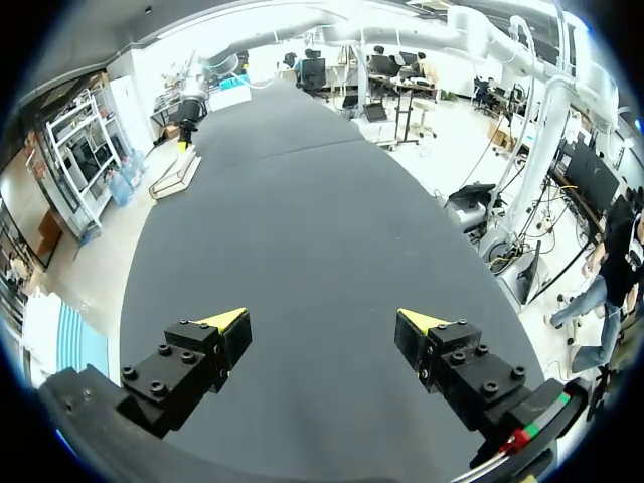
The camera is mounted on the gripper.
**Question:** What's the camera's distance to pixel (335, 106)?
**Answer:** 329.1 centimetres.

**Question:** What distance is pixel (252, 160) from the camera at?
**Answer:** 56.9 centimetres.

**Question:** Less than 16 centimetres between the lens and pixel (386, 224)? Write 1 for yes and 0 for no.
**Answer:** 0

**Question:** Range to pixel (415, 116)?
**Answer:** 268.4 centimetres.

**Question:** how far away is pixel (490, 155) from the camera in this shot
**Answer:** 216.3 centimetres.

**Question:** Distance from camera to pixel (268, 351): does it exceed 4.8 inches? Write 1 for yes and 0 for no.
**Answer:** 1

